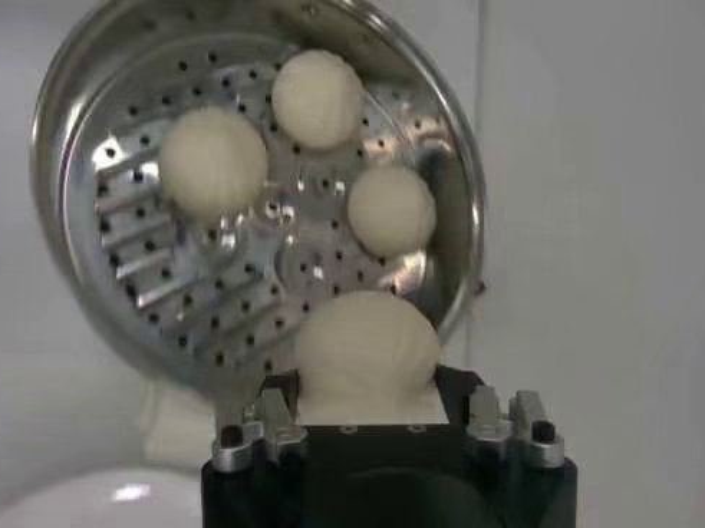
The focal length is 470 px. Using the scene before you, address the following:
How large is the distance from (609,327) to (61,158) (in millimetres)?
488

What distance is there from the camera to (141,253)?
31.9 cm

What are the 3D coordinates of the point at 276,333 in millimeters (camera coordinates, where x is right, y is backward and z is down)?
(-56, -348, 51)

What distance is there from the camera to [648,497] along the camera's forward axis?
0.424 meters

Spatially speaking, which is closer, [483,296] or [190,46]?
[190,46]

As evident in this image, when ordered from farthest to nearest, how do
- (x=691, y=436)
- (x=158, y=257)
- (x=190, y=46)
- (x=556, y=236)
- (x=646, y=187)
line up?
(x=556, y=236)
(x=646, y=187)
(x=691, y=436)
(x=190, y=46)
(x=158, y=257)

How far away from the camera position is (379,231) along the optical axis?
0.366 m

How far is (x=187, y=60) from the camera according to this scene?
35.8 centimetres

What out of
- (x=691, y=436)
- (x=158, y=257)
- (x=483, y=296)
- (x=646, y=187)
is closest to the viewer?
(x=158, y=257)

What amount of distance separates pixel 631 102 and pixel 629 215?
4.61 inches

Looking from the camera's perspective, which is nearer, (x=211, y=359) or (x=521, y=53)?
(x=211, y=359)

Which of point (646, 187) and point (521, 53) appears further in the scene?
point (521, 53)

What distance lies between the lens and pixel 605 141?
0.503 metres

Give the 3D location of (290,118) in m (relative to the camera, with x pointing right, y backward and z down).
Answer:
(-0.047, -0.362, -0.111)

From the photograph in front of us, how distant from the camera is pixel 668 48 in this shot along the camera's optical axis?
0.462 meters

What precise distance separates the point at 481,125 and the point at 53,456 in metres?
0.622

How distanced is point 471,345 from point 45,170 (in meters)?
0.472

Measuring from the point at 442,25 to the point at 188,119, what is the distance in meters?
0.498

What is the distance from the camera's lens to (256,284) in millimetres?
349

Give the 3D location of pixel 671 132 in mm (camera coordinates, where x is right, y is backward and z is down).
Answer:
(308, -458, -127)

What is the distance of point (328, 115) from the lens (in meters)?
0.359

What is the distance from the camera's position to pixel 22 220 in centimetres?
42.2

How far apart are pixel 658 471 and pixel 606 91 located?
38.2 centimetres
